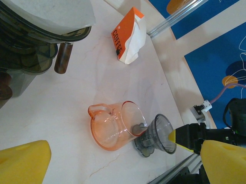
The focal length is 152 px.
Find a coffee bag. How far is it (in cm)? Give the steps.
Location: (128, 36)
Edge pixels: (116, 54), (145, 19)
Span in pixels = sqrt((145 - 116)^2 + (54 - 19)^2) = 45 px
True span: about 15.5 cm
Depth = focal length * true span / span in pixels = 152 * 15.5 / 45 = 52.4 cm
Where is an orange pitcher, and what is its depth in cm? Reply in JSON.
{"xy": [111, 128], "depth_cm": 29.2}
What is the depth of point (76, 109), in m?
0.316
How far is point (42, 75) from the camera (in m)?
0.291
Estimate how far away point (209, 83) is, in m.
0.759
